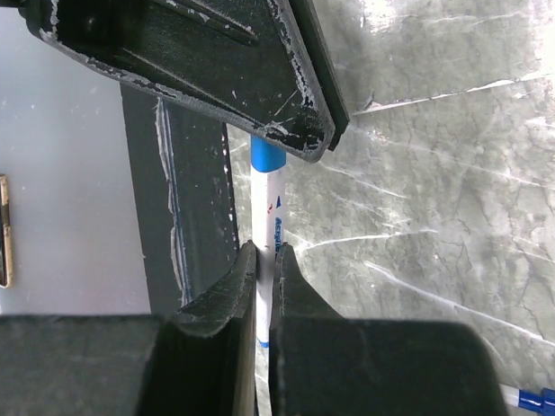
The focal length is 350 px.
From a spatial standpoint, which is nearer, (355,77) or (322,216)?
(355,77)

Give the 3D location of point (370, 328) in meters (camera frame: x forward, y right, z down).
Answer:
(0.033, 0.009, 0.011)

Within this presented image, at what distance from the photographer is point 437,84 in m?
0.197

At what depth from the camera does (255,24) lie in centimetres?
9.2

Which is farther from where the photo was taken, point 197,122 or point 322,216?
point 197,122

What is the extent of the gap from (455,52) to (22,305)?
60.9cm

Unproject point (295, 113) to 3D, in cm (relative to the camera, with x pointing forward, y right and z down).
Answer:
(10.0, 0.5, -2.7)

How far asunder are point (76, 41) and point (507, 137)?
0.195 m

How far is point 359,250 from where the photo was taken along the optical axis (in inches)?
9.12

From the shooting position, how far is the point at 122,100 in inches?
13.31

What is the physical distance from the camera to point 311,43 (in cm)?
10.1

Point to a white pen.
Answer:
(273,215)

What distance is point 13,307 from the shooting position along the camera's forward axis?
20.80 inches

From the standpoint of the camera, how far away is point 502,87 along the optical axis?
0.181m

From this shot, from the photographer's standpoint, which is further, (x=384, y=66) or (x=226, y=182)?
(x=226, y=182)

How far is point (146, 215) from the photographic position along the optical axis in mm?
337

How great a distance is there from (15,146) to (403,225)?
508mm
